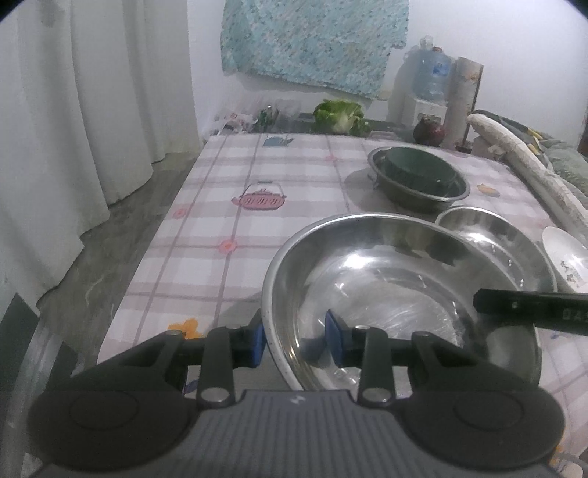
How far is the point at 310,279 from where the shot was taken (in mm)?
182

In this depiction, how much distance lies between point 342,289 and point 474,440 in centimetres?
14.3

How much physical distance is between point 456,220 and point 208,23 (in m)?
1.943

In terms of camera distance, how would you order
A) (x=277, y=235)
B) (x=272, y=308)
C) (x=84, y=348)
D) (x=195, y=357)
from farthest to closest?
(x=84, y=348)
(x=277, y=235)
(x=272, y=308)
(x=195, y=357)

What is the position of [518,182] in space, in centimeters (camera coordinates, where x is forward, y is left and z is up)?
(50.7, -56.2, 17.2)

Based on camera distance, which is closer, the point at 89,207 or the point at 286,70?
the point at 89,207

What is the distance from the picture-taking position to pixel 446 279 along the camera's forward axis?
0.196m

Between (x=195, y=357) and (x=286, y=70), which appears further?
(x=286, y=70)

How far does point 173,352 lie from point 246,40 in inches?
86.43

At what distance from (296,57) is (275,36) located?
22.6 cm

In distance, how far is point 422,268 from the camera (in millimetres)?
201

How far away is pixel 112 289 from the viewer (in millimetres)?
836

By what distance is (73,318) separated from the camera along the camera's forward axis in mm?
719

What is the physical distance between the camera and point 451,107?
1681mm

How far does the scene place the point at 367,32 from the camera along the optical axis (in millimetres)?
1496

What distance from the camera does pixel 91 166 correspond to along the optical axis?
0.919 metres

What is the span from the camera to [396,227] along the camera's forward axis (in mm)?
211

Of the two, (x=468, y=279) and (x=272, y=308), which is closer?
(x=272, y=308)

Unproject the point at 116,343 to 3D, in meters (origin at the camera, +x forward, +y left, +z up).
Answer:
(0.207, 0.169, -0.087)

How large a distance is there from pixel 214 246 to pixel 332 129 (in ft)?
1.773

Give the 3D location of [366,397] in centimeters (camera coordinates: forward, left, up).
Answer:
(6.0, -1.8, -3.7)

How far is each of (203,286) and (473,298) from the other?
0.247m

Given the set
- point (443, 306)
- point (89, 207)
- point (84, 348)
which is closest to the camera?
point (443, 306)
